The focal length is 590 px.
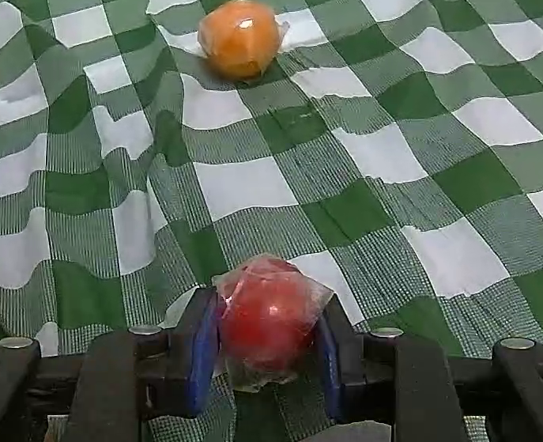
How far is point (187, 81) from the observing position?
0.261 metres

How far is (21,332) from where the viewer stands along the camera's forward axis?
0.575 ft

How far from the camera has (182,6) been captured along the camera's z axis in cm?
32.0

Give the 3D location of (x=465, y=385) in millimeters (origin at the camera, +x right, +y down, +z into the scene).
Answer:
(32, 27, 91)

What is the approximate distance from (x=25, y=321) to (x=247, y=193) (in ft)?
0.293

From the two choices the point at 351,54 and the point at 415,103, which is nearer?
the point at 415,103

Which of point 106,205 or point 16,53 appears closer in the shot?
point 106,205

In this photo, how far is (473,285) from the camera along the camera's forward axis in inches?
6.84

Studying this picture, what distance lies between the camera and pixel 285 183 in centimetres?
21.4

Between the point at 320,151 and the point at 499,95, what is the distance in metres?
0.091

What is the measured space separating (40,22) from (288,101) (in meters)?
0.175

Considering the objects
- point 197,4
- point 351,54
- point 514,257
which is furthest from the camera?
point 197,4

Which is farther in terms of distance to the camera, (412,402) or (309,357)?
(309,357)

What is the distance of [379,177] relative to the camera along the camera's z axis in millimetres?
214

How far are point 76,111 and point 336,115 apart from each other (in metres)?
0.118

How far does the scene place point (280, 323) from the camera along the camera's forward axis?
0.419 ft

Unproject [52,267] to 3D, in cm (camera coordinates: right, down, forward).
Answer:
(-7.5, 1.7, 19.4)

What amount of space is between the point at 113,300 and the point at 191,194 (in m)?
0.049

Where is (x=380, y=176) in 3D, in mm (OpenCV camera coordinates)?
(40, -16, 214)

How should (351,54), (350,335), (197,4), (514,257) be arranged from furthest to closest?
(197,4) > (351,54) > (514,257) > (350,335)

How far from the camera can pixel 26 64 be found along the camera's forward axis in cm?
28.9

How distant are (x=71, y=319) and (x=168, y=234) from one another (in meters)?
0.044

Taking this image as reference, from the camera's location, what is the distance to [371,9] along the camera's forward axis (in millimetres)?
303
